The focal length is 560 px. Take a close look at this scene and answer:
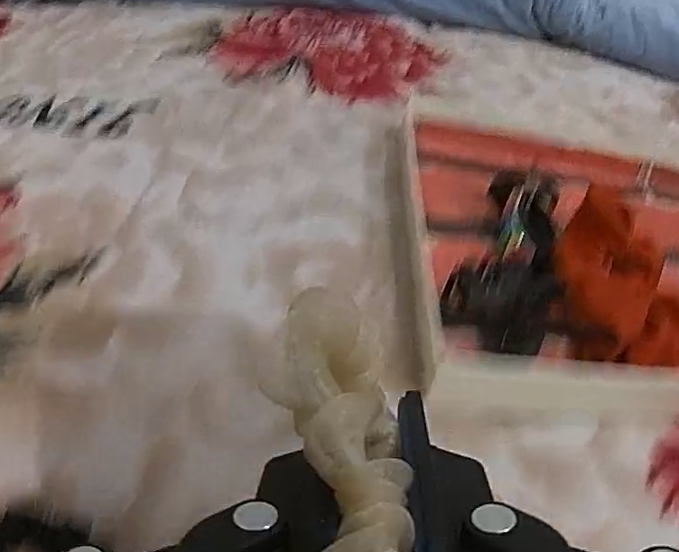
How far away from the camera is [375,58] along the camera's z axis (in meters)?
0.549

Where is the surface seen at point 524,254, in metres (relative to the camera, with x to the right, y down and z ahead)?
(0.101, -0.012, 0.295)

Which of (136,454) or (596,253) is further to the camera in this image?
(596,253)

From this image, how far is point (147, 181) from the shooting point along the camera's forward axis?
346mm

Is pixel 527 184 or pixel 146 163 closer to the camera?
pixel 527 184

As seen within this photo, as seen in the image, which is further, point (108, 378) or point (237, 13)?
point (237, 13)

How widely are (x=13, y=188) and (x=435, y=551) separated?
35.5 centimetres

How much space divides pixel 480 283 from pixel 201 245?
0.501 feet

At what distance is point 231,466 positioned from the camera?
20.8 cm

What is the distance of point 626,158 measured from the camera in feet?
1.330

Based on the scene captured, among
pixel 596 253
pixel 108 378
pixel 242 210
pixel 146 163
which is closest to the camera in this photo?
pixel 108 378

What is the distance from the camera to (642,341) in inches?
9.30

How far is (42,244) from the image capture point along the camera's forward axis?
290 mm

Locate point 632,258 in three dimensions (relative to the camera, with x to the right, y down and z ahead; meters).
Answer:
(0.154, -0.009, 0.267)

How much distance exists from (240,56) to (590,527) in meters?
0.511

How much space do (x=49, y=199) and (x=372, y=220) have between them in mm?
207

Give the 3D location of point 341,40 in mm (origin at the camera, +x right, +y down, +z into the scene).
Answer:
(0, -256, 571)

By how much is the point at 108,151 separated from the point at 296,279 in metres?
0.190

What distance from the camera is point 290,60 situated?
20.30 inches

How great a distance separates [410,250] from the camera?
0.305m

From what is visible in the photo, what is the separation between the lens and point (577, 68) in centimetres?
62.2

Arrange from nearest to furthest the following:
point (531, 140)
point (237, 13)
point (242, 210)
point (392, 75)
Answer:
point (242, 210) < point (531, 140) < point (392, 75) < point (237, 13)

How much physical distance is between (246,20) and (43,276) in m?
0.475
